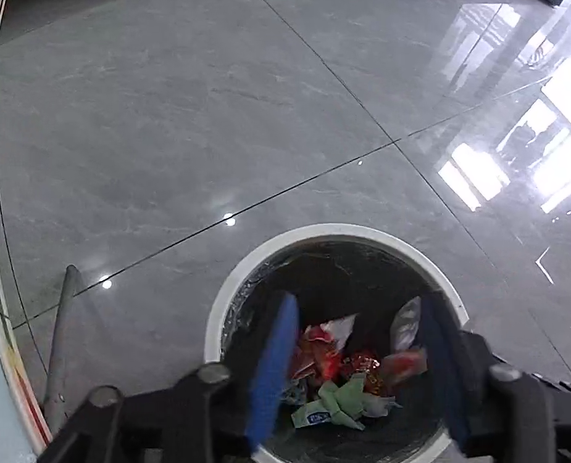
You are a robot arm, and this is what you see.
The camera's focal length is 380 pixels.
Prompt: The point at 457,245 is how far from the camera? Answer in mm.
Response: 701 millimetres

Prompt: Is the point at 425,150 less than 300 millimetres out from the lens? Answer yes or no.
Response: no

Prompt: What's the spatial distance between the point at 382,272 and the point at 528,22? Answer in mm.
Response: 1751 millimetres

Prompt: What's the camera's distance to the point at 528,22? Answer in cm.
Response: 133.7 centimetres

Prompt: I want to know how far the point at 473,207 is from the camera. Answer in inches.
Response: 29.6 inches

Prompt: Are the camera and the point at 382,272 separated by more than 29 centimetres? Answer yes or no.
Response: yes

